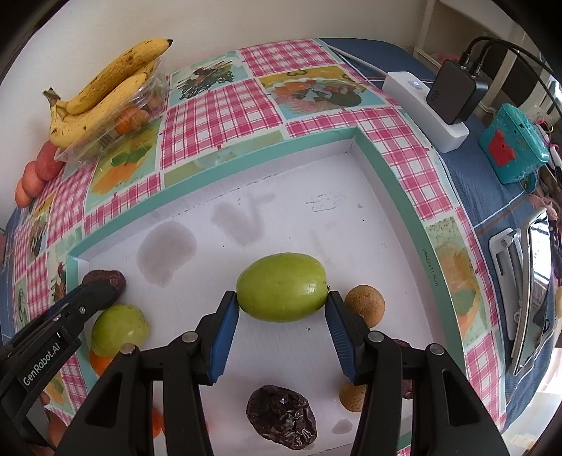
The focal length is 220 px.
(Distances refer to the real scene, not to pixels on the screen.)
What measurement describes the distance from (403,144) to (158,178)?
0.766ft

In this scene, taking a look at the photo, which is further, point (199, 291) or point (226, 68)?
point (226, 68)

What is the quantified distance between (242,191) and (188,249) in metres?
0.062

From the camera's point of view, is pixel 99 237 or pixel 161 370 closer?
pixel 161 370

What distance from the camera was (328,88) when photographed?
0.195 m

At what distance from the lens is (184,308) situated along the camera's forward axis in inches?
5.62

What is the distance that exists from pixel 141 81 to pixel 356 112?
257 mm

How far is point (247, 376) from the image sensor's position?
12.6 centimetres

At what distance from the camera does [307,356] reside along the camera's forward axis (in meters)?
0.127

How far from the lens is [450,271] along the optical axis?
0.136 meters

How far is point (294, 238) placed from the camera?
0.494 feet

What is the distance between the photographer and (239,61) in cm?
23.9

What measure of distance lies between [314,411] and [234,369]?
65mm

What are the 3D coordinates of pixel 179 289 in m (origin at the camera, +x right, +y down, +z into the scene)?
(-0.075, 0.036, 0.147)

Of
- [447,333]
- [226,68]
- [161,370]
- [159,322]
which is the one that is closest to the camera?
[161,370]

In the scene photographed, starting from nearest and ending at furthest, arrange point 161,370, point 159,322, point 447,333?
1. point 161,370
2. point 447,333
3. point 159,322

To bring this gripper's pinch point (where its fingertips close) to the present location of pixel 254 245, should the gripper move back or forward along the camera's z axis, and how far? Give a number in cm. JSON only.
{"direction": "forward", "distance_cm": 2.2}

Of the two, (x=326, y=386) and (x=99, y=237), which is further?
(x=99, y=237)

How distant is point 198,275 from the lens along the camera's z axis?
149 millimetres

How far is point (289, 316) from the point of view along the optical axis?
104 millimetres

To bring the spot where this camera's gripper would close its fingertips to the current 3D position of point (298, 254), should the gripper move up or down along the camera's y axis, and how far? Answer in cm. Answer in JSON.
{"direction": "up", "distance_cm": 2.9}

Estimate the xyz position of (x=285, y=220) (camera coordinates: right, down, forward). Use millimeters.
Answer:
(4, -15, 155)

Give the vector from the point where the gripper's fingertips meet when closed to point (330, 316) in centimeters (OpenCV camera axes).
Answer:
(2.5, 0.3, -2.3)

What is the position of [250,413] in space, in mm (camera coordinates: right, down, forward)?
(-17, 100, 95)

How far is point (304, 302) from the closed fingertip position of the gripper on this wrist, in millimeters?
29

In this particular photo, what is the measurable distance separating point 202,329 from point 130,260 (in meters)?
0.125

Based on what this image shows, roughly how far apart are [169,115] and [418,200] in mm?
294
